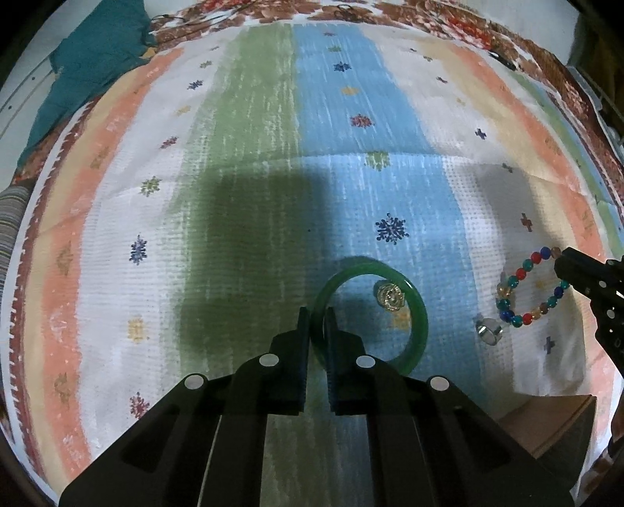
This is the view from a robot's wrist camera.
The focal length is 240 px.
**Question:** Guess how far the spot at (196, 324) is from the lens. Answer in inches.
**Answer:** 5.2in

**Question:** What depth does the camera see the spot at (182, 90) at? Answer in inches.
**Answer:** 8.6in

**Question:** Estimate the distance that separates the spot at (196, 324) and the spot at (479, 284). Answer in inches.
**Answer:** 7.7in

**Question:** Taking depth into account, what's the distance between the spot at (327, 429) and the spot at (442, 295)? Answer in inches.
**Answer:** 4.4in

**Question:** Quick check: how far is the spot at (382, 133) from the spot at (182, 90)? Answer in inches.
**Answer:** 10.1in

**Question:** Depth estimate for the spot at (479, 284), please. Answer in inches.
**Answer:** 5.7in

